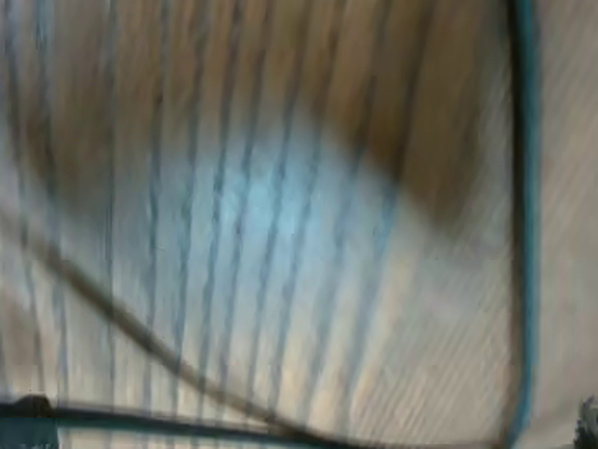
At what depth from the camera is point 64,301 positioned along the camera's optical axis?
0.321 ft

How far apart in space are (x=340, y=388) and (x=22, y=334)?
0.07 meters

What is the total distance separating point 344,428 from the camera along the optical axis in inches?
5.63

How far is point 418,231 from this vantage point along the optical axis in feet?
0.36

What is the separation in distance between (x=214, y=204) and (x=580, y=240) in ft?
0.29

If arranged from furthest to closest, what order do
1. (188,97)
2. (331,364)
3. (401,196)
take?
(331,364), (401,196), (188,97)

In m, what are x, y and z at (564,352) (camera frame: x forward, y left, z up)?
(0.152, -0.078, -0.038)

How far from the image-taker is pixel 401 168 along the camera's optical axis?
0.10 m

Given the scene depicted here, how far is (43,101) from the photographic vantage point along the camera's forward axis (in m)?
0.08

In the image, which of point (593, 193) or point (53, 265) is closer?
point (53, 265)

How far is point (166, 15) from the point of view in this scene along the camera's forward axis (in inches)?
3.03

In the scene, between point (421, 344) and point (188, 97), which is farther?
point (421, 344)

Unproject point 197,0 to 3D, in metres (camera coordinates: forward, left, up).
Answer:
(0.077, 0.014, 0.032)

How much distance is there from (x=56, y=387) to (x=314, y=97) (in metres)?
0.08

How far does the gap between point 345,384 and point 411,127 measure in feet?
0.22

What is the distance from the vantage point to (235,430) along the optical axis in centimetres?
13.2

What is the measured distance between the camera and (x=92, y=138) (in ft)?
0.27

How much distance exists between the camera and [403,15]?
86 mm

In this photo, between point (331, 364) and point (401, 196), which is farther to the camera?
point (331, 364)

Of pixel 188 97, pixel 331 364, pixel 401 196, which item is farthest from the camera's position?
pixel 331 364

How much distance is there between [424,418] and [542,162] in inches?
3.22

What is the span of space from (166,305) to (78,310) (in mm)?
16

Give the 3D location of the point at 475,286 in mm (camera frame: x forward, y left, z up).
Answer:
(126, -43, -15)
